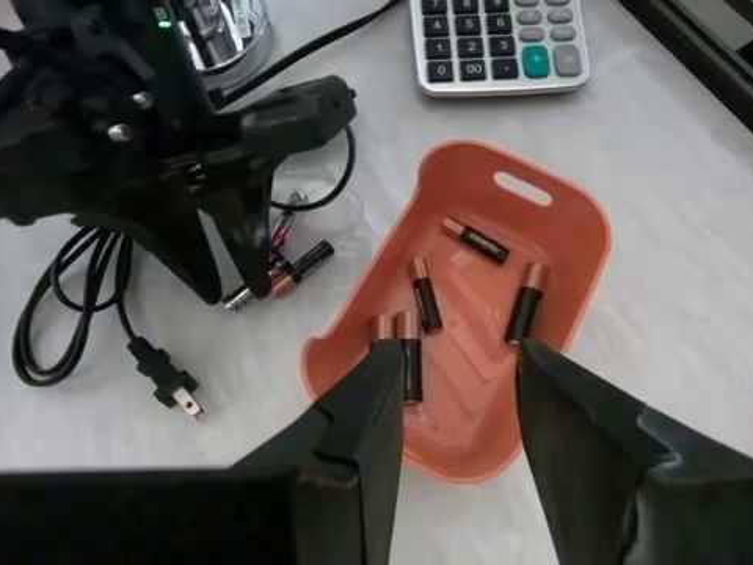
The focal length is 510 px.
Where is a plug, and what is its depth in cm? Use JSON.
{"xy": [176, 383], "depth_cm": 26.0}
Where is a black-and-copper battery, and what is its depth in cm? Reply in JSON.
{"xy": [535, 273], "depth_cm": 29.0}
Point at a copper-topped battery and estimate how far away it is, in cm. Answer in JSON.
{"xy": [472, 237], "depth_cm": 30.0}
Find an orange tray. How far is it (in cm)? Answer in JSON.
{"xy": [461, 429], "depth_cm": 26.8}
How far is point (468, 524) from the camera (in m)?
0.258
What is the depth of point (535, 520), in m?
0.259
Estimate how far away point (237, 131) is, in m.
0.219
